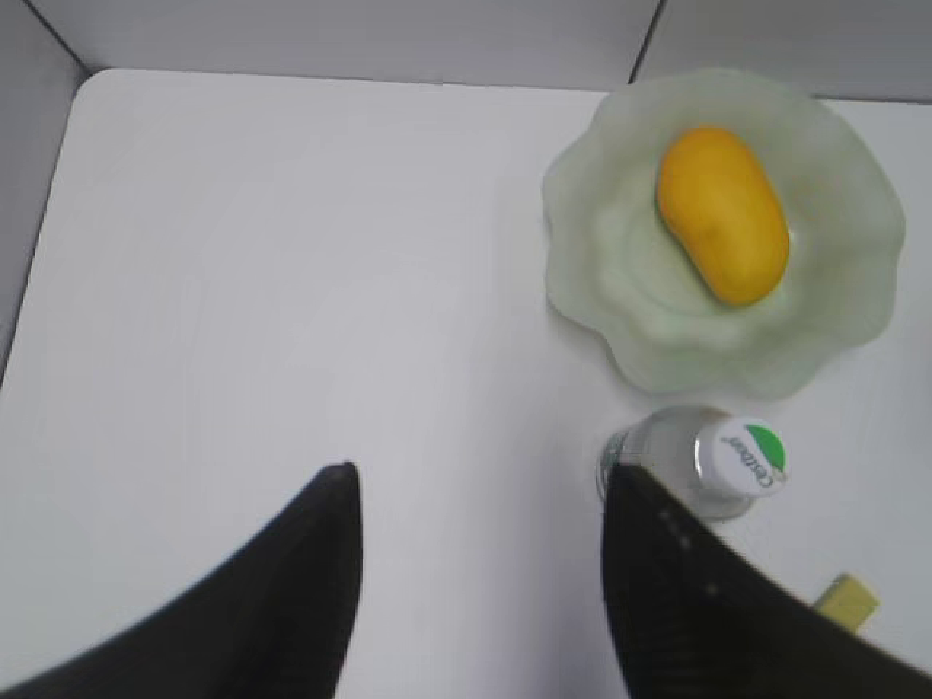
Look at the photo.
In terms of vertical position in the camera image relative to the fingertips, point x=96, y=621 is further down.
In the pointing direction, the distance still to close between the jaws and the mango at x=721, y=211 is 32.8 cm.
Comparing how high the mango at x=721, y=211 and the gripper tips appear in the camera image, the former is higher.
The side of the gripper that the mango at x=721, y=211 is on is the right.
